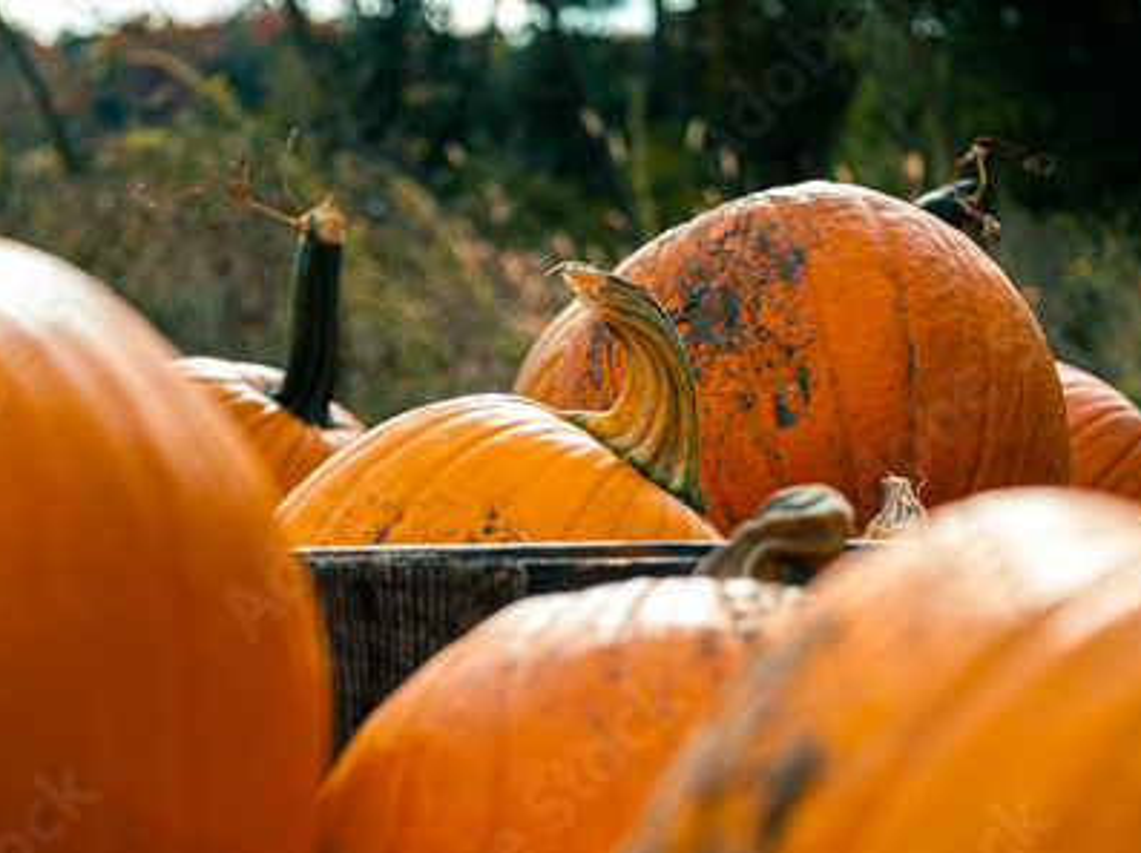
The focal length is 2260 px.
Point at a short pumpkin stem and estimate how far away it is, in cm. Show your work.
Position in the image: (645, 386)
Endpoints: (604, 271), (694, 509)
Span in the image = sqrt((694 - 604)**2 + (509 - 271)**2) = 254 px
Real span ~ 14.8 cm
Depth = focal length * real span / span in the image = 2260 * 14.8 / 254 = 131.7 cm
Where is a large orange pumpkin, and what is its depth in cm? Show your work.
Position in the image: (834, 354)
Endpoints: (570, 308), (1059, 389)
Span in the image = sqrt((1059 - 570)**2 + (389 - 308)**2) = 496 px
Real span ~ 32.2 cm
Depth = focal length * real span / span in the image = 2260 * 32.2 / 496 = 146.7 cm
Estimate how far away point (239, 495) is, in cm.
88.3
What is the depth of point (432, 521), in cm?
128.0
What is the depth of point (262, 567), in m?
0.881
